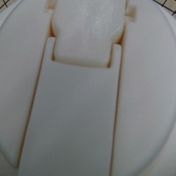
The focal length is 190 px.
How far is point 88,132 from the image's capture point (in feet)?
0.173

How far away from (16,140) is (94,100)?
2.5cm

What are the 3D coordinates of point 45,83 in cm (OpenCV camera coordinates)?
(-1.3, -0.1, 5.6)

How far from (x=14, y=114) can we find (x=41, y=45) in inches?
0.91

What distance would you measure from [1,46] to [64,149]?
0.038 meters

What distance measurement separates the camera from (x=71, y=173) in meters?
0.050

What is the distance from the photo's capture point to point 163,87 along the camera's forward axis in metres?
0.058

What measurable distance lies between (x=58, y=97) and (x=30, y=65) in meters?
0.014

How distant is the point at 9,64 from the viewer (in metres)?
0.057

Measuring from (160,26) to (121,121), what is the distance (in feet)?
0.111

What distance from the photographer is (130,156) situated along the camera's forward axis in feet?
0.173

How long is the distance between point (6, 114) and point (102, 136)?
28 mm

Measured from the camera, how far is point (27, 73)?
0.057m

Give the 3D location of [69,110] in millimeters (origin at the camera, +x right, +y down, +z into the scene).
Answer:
(-5, 6, 54)

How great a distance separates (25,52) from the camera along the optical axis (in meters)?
0.059

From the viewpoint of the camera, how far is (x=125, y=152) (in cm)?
5.3

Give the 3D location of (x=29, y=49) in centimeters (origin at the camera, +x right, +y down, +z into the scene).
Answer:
(-1.9, -1.2, 5.9)

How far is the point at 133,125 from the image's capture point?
0.180 feet
